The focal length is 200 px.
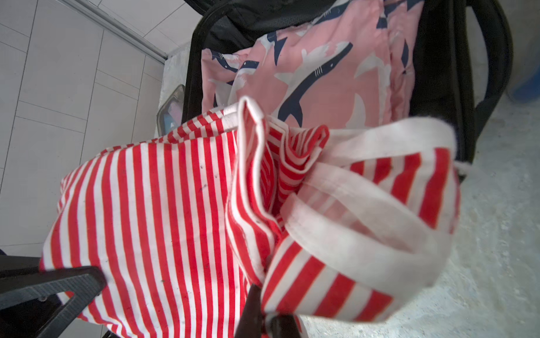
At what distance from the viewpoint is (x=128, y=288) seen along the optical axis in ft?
0.445

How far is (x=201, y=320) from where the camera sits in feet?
0.451

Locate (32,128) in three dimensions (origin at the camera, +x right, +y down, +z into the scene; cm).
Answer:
(-64.3, -10.4, 51.3)

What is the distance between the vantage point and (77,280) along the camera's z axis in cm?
12.7

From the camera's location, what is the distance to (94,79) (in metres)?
0.620

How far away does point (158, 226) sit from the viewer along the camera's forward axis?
131 mm

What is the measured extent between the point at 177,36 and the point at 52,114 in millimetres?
426

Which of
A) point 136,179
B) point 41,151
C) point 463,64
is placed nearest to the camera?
point 136,179

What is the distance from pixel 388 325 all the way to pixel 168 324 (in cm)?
27.0

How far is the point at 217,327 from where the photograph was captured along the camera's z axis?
0.450 feet

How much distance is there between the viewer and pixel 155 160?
0.419 ft

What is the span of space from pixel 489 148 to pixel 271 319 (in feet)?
1.002

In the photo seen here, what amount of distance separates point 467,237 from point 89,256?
367 mm

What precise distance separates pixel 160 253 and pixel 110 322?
74 millimetres

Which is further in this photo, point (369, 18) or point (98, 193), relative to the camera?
point (369, 18)

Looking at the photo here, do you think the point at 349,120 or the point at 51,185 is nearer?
the point at 349,120

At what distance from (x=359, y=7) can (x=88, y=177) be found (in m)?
0.307

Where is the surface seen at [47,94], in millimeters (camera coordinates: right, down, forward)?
(-623, -198, 537)

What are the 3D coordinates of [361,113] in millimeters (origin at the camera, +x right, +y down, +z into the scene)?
(102, -57, 228)

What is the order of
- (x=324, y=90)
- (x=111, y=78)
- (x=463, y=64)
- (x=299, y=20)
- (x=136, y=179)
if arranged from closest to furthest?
(x=136, y=179) < (x=463, y=64) < (x=324, y=90) < (x=299, y=20) < (x=111, y=78)

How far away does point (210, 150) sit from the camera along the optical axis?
0.408 feet

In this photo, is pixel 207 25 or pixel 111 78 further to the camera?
pixel 111 78

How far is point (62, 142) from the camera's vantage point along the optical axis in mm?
559
